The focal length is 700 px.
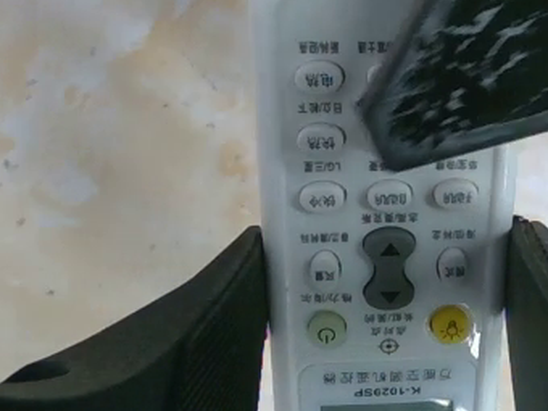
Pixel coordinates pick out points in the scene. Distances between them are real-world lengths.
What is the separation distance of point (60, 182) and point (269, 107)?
149mm

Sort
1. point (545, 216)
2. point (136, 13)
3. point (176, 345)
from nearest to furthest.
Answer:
point (176, 345) < point (136, 13) < point (545, 216)

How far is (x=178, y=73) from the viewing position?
0.845 ft

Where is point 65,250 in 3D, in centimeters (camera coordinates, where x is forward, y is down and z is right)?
(25.6, 1.5, -7.0)

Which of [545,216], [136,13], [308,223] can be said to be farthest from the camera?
[545,216]

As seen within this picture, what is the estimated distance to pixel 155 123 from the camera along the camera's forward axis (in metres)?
0.258

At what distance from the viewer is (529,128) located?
0.100 metres

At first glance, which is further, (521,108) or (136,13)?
(136,13)

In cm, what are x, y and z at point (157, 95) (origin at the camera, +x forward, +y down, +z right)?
(25.7, -3.9, -4.0)

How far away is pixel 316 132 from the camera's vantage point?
0.123 metres

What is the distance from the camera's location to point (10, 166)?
0.818ft

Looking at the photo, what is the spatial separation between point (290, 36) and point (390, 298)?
0.178 ft

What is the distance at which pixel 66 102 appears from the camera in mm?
251

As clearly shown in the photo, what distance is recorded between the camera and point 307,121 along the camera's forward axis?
12.2 cm

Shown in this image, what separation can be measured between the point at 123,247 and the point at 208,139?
48 mm

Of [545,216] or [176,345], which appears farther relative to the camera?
[545,216]

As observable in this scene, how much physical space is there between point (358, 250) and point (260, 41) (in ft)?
0.141

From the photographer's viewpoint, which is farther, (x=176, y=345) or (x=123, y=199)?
(x=123, y=199)

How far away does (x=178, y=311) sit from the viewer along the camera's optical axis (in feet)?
0.324

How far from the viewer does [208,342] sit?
9.7 centimetres

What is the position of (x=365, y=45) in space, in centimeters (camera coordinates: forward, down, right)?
(11.6, -2.7, 1.6)

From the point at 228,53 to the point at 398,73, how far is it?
0.555 ft
